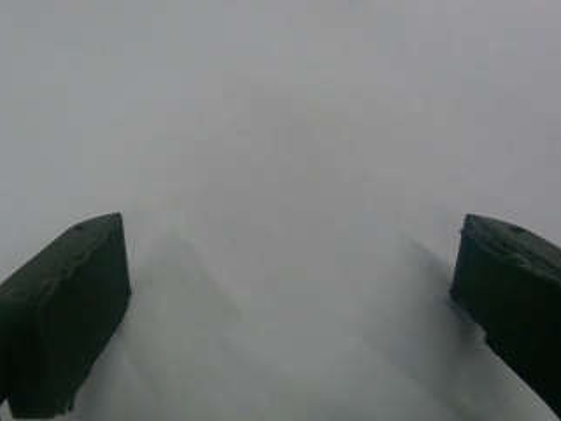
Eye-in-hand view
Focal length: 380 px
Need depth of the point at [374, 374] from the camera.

9.2 centimetres

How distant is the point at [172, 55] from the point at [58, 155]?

5.6 centimetres

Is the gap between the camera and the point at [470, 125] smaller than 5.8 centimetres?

no

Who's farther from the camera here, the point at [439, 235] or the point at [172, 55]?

the point at [172, 55]

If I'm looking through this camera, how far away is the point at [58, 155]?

11.6 centimetres

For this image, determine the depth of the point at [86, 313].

6.8 centimetres

